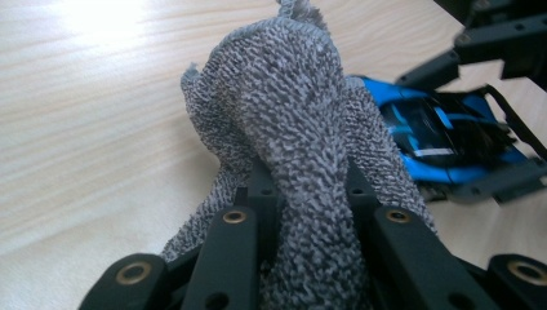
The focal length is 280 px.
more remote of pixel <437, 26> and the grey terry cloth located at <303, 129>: pixel <437, 26>
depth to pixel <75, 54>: 0.159 metres
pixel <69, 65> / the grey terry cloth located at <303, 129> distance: 0.149 metres
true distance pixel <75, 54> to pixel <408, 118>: 0.188 metres
